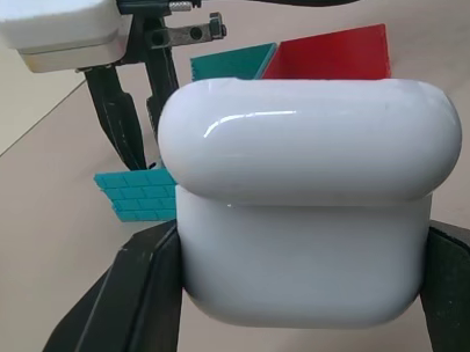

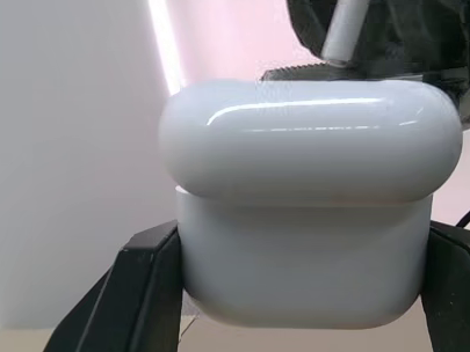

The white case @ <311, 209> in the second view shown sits 0.081 m from the camera.
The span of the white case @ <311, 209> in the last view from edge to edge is 0.047 m.
